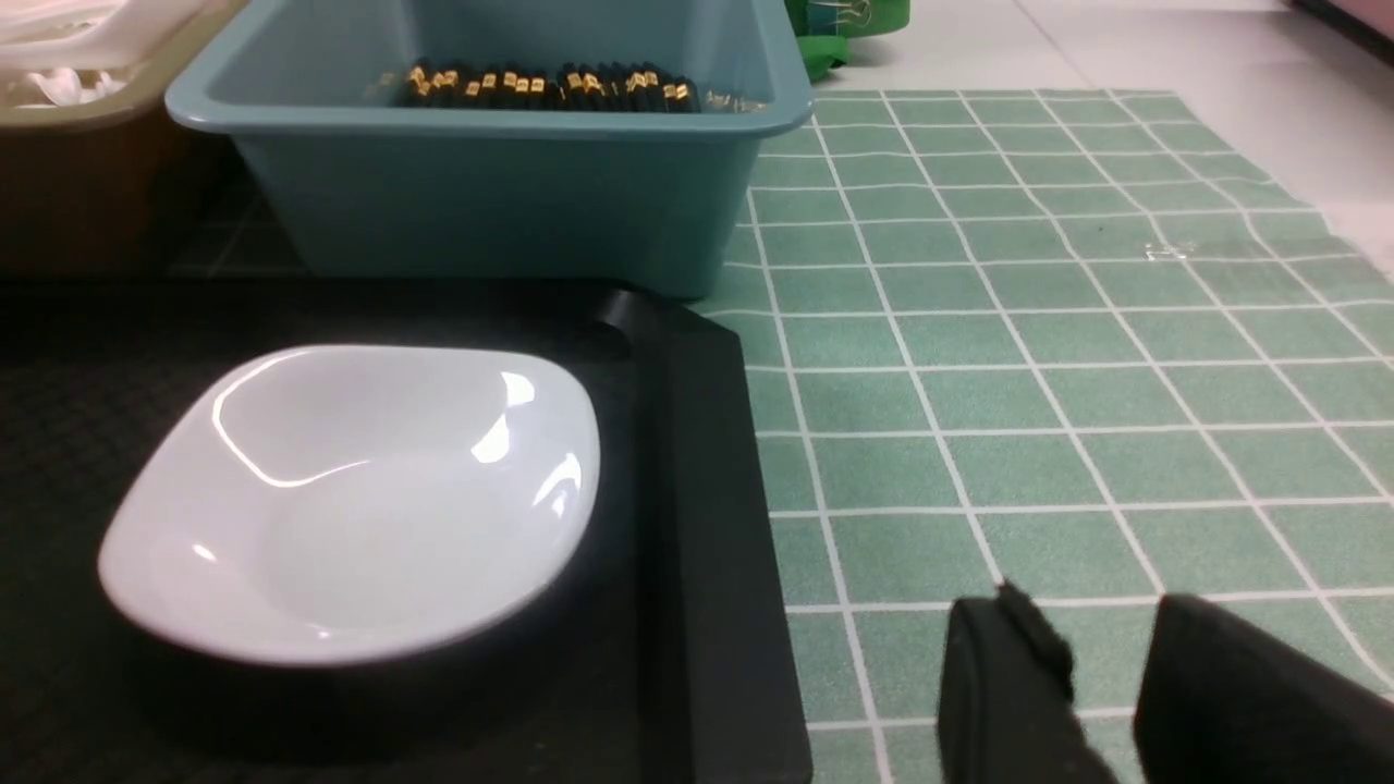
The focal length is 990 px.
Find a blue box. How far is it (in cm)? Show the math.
Position in the image: (491, 206)
Opposite edges: (239, 150), (758, 150)
Span in the image = 758 - 239 = 519 px
Real span ~ 18.3 cm
Depth = focal length * real span / span in the image = 990 * 18.3 / 519 = 34.9 cm
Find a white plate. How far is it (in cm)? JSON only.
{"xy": [349, 500], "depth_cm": 31.3}
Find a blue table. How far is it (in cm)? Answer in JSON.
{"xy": [1035, 381], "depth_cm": 39.7}
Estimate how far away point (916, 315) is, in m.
0.431
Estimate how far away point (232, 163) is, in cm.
48.7
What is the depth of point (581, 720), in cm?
26.1
